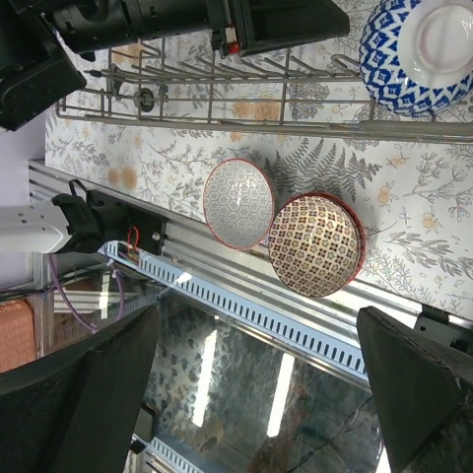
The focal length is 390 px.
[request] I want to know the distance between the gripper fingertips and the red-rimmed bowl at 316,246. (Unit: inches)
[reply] 11.7 in in a straight line.
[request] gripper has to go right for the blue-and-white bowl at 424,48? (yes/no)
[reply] yes
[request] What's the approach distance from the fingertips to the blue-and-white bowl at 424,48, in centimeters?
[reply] Something like 23.7 cm.
